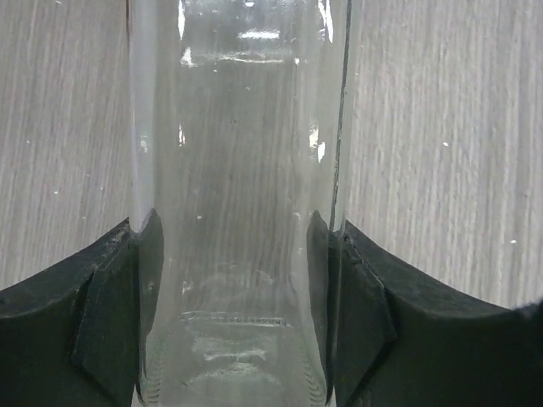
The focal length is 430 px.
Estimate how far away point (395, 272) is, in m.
0.091
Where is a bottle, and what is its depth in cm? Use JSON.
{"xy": [242, 2], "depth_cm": 21.8}
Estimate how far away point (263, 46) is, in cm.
21.5
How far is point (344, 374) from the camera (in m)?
0.099
